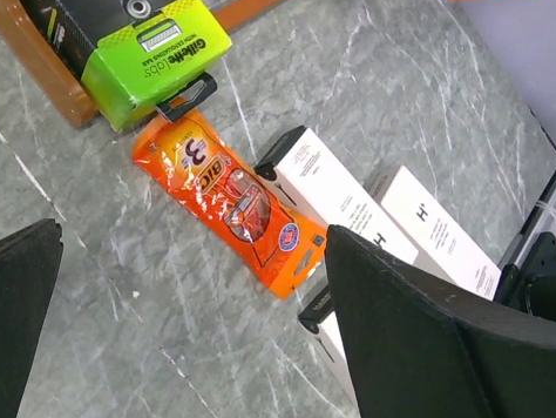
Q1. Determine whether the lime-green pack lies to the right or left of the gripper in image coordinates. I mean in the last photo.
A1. left

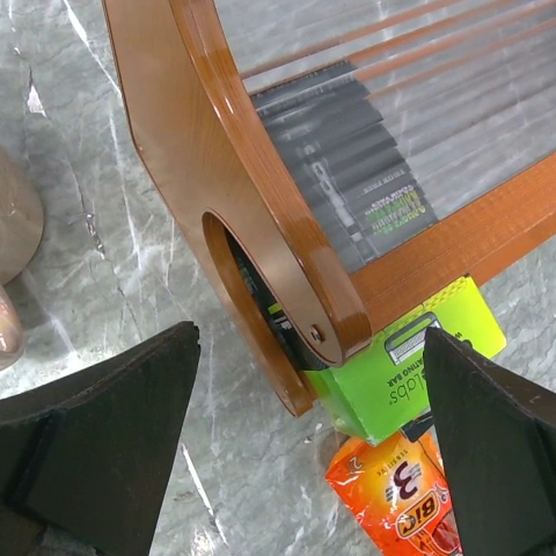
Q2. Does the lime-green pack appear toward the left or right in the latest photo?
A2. right

